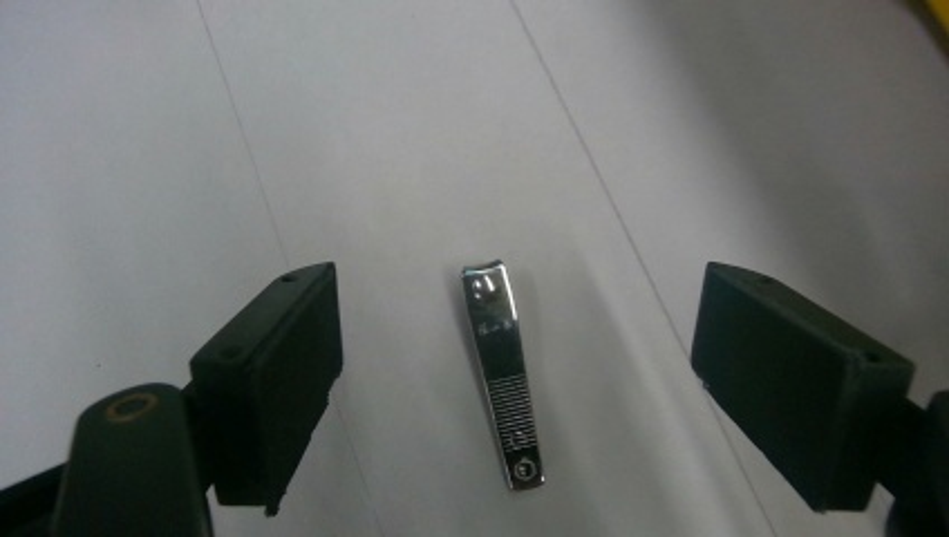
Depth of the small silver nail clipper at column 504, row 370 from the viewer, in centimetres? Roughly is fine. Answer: The depth is 12 cm.
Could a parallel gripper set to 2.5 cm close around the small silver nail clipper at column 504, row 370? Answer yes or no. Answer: yes
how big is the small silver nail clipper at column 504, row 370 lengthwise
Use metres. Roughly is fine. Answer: My estimate is 0.06 m.
